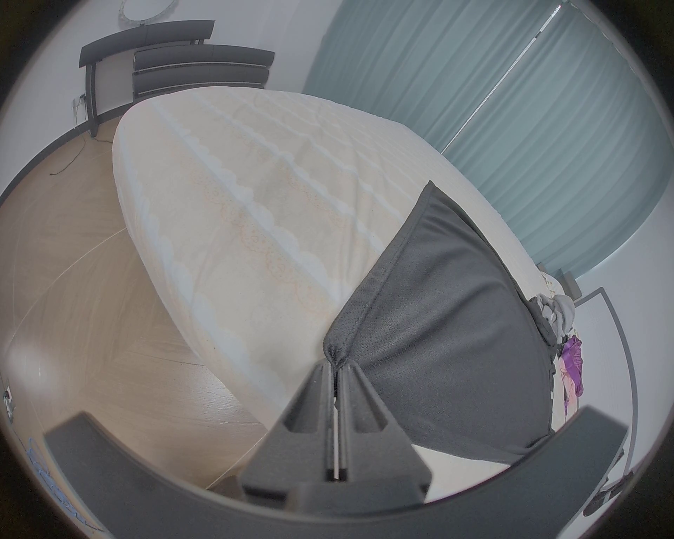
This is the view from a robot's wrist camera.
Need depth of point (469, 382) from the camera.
That's 5.2 in.
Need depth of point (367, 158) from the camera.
That's 11.2 in.
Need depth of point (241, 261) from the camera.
That's 4.5 in.
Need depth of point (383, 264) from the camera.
That's 6.3 in.
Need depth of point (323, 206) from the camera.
That's 6.8 in.
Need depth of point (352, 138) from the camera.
That's 12.5 in.
